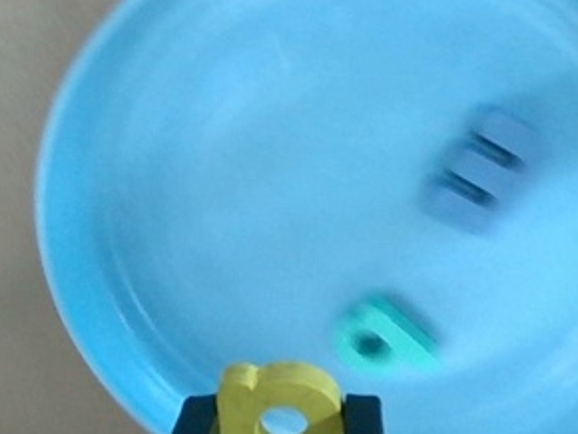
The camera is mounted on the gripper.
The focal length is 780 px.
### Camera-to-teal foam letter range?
About 24.9 cm.

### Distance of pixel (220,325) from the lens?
About 26.0 cm.

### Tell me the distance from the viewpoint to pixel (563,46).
About 20.3 cm.

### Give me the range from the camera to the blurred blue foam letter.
About 21.8 cm.

